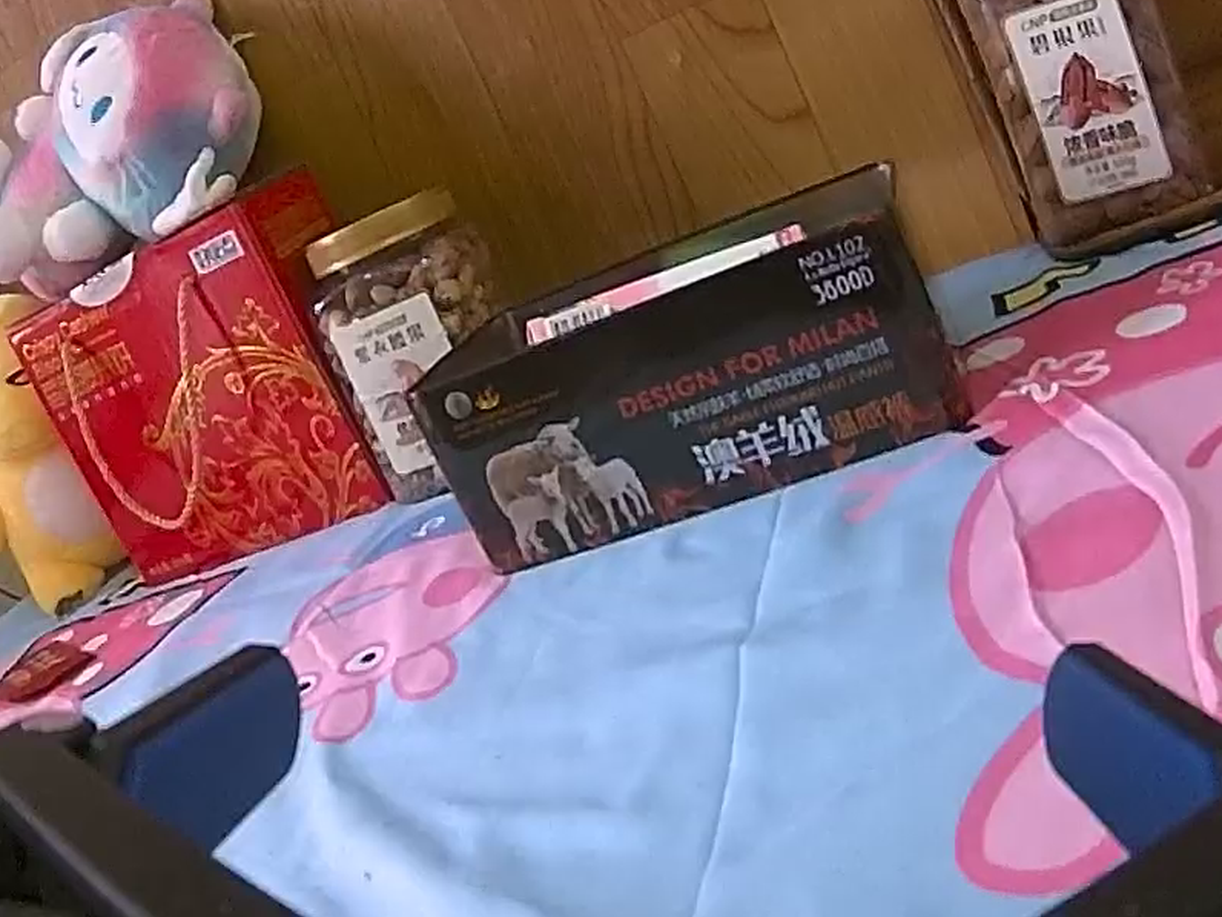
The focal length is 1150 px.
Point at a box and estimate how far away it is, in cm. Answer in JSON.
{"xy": [769, 349], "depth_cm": 40.4}
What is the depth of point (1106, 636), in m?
0.257
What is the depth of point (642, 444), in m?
0.425
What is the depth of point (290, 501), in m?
0.649
